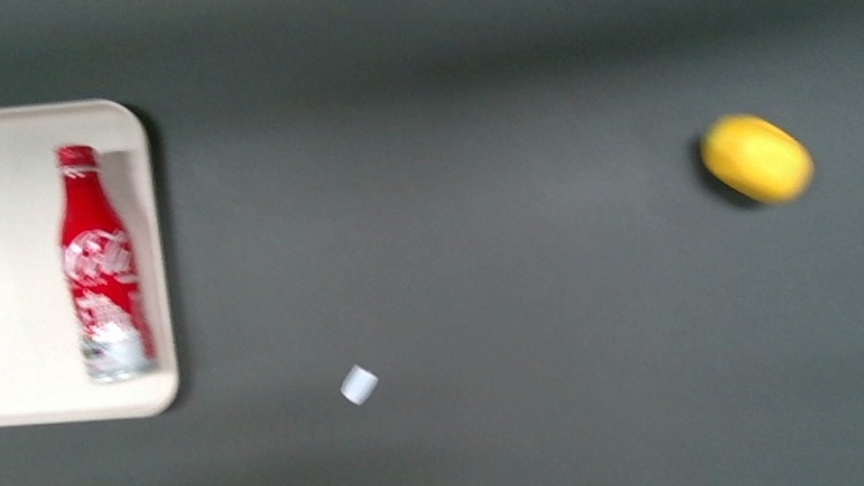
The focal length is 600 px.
Q: If the robot shifts sideways to the camera's right, does it go toward or away from the bottle @ [98, 265]?
A: Away from
Q: Which image half, right or left, should the arm drop a lid in so it shares a side with the tray @ [8, 366]?
A: Left
